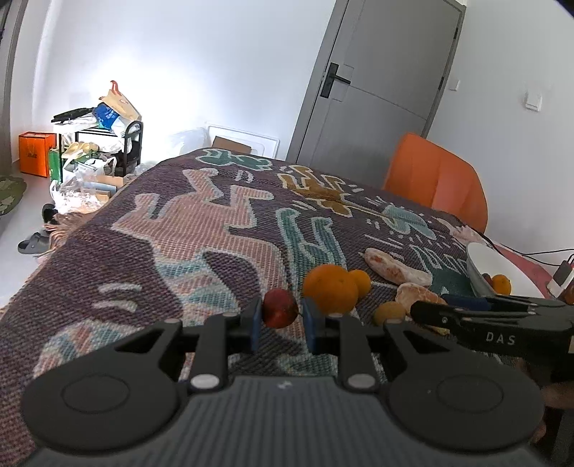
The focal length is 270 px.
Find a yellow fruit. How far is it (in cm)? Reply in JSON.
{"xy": [365, 284], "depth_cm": 21.6}
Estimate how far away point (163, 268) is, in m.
0.188
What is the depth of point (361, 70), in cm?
136.5
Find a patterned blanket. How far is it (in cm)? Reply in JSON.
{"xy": [212, 229], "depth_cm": 24.7}
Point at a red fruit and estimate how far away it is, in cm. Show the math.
Pixel: (280, 305)
Opposite edges: (280, 288), (280, 328)
Size in pixels = 328 - 288 = 40 px
True size ~ 2.1 cm
Depth = focal length * true size / size in pixels = 270 * 2.1 / 40 = 14.2 cm
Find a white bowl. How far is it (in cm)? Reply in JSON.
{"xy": [483, 260], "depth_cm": 34.0}
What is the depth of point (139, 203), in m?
0.252
